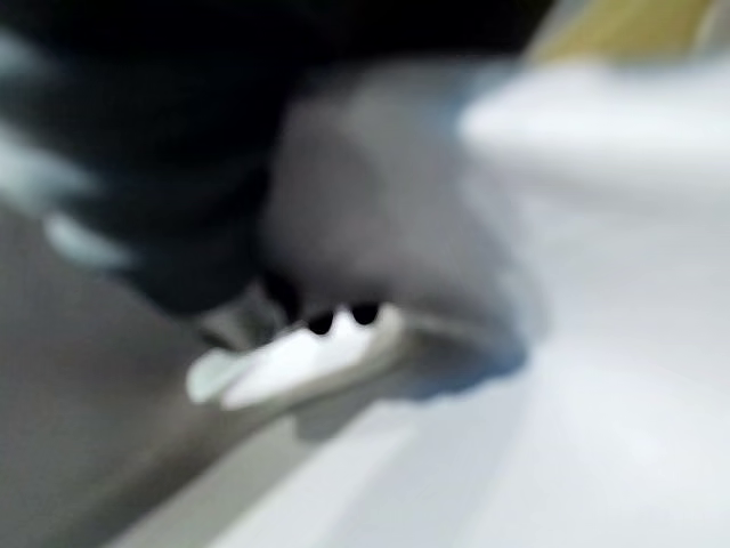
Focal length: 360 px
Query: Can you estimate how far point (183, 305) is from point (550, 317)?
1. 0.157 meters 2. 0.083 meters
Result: 2
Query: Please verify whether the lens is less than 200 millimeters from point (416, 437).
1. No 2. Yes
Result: 2
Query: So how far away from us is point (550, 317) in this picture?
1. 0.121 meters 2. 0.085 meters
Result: 2
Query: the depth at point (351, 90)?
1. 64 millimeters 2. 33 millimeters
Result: 1
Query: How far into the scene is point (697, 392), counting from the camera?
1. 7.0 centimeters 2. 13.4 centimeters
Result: 1
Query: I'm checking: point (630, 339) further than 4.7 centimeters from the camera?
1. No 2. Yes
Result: 2
